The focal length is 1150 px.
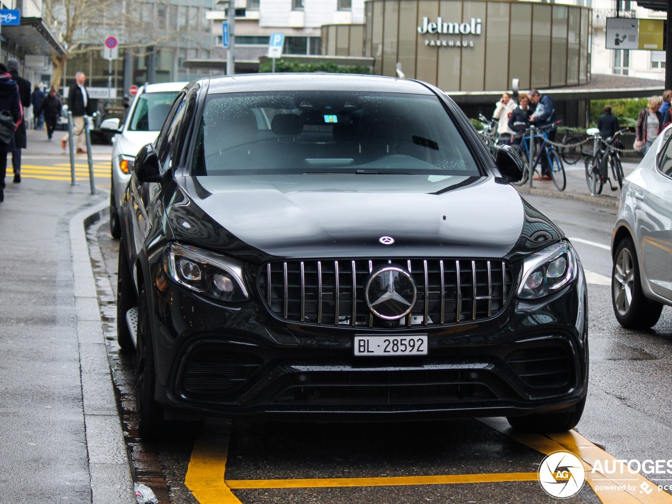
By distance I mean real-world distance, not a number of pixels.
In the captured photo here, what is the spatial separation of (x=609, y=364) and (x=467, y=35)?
4486 centimetres

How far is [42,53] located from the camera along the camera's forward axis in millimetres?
56446

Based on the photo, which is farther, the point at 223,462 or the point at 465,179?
the point at 465,179

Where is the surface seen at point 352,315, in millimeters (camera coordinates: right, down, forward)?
(64, 249, 4468)

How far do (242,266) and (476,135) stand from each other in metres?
2.08

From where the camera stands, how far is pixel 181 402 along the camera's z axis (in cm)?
457

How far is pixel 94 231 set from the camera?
13919 mm

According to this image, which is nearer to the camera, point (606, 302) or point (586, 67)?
point (606, 302)

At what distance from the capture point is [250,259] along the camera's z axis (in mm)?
4491

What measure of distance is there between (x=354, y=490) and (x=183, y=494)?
66 cm

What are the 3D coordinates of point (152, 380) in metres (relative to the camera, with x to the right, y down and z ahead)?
(-0.77, 0.54, 4.79)

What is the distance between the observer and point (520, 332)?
4577 mm

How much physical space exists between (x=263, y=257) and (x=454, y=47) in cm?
4719

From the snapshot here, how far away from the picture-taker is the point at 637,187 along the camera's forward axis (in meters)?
8.12

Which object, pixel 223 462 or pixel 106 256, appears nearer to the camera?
pixel 223 462

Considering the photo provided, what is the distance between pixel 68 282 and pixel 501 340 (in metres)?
5.72

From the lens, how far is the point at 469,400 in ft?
15.1

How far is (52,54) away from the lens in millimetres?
56630

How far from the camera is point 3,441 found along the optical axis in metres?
4.90

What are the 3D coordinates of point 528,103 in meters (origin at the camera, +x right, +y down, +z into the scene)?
(4.27, -3.29, 25.38)

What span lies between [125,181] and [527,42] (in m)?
39.4

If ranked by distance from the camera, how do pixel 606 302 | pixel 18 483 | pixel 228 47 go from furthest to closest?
pixel 228 47, pixel 606 302, pixel 18 483

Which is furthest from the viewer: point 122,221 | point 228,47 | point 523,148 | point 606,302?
point 228,47
